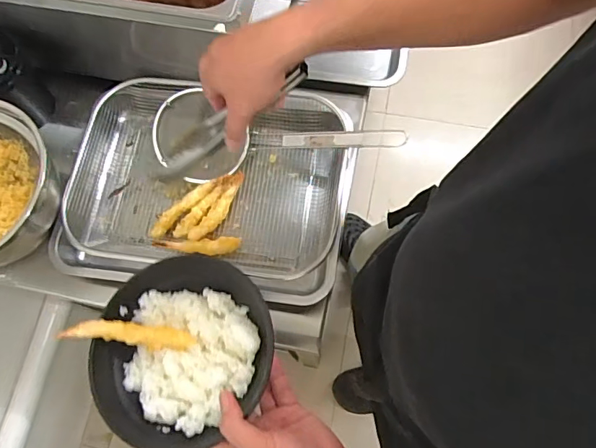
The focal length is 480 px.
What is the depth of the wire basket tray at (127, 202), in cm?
66.5
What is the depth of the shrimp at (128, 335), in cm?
46.7
